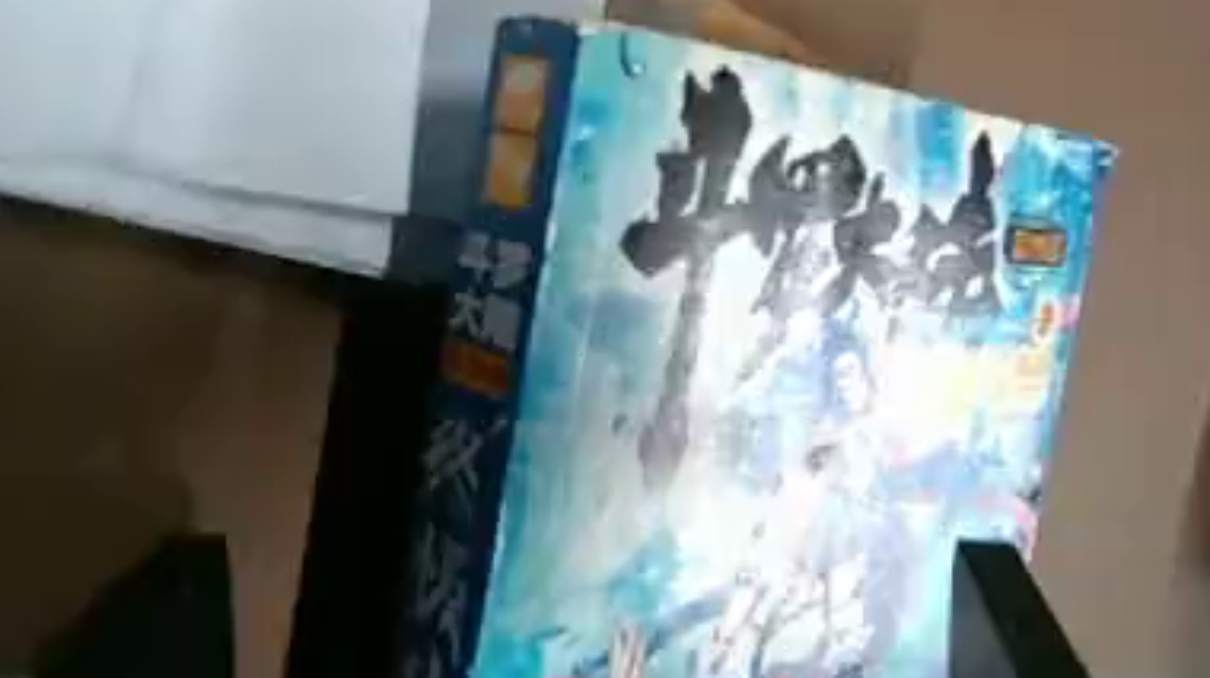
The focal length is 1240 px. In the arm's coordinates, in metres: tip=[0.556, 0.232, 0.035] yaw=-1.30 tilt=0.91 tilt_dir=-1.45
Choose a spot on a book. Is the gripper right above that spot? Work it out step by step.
Book: at (753, 463)
Spot straight below the gripper: (594, 555)
Error right in the picture ≈ 0.032 m
Error up in the picture ≈ 0.002 m
Picture right, in the arm's axes = (cos(yaw), sin(yaw)) = (cos(-1.30), sin(-1.30)) = (0.267, -0.964)
Picture up, in the arm's axes = (-sin(yaw), cos(yaw)) = (0.964, 0.267)
Move = error right × picture right + error up × picture up = 0.032 × (0.267, -0.964) + 0.002 × (0.964, 0.267) = (0.010, -0.030) m
Goal = tip + move = (0.556, 0.232) + (0.010, -0.030) = (0.566, 0.202) m
Distance to move = √(0.010² + (-0.030)²) = 0.032 m
Lined up (within 0.02 m)? 0.032 ≥ 0.02, so no
